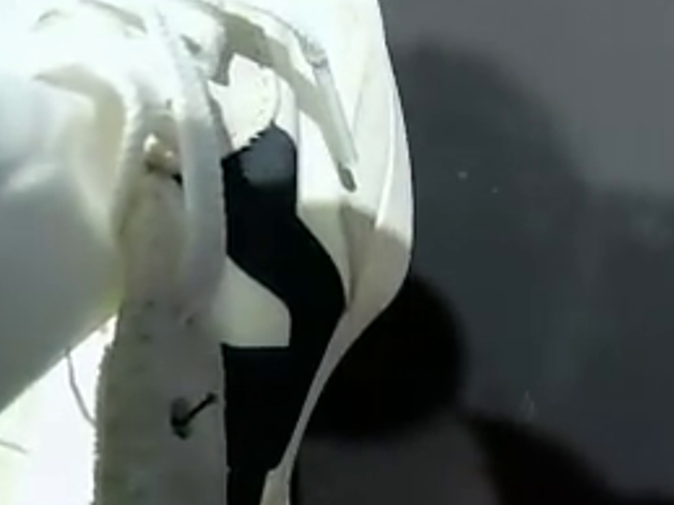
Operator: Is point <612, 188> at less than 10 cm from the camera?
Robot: No.
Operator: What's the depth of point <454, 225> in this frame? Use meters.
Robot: 0.185 m.
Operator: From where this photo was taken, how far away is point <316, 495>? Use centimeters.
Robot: 17.6 cm.
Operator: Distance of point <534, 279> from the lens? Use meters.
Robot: 0.184 m.
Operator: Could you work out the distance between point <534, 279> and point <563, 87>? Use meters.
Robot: 0.073 m.
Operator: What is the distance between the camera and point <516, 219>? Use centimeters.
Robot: 18.6 cm.
